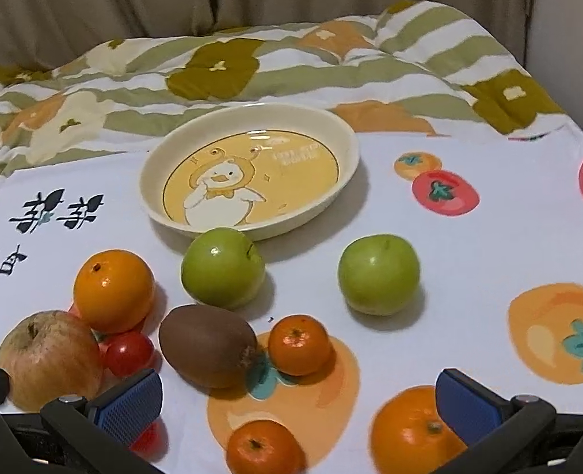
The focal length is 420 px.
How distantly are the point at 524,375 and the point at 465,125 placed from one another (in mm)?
601

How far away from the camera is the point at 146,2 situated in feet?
3.89

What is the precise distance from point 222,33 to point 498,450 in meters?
1.38

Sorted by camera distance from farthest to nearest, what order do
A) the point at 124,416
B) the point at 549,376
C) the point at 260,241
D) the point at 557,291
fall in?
the point at 260,241 → the point at 557,291 → the point at 549,376 → the point at 124,416

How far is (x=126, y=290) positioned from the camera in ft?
0.88

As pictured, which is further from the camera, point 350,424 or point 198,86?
point 198,86

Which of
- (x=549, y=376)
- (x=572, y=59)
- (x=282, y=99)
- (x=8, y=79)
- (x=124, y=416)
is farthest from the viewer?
(x=8, y=79)

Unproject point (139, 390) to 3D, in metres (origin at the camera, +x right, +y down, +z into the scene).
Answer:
(-0.043, 0.042, 0.110)

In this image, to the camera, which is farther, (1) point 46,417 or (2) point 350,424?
(2) point 350,424

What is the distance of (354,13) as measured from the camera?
1.27m

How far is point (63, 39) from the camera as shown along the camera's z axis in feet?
4.43

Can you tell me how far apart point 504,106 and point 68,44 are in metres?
1.50

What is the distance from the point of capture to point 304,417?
232 mm

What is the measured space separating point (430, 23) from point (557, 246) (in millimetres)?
897

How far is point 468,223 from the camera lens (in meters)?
0.33

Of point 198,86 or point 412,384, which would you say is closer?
point 412,384

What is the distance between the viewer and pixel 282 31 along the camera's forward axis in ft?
3.98

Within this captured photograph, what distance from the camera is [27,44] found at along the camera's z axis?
132.6 centimetres

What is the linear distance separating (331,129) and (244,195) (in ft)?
0.35

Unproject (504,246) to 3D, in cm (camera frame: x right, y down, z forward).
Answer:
(16.6, 0.5, 30.6)

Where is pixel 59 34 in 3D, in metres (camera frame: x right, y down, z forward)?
(-0.878, -0.789, 1.335)

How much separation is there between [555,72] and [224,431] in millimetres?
1332

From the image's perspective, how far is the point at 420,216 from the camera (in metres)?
0.34
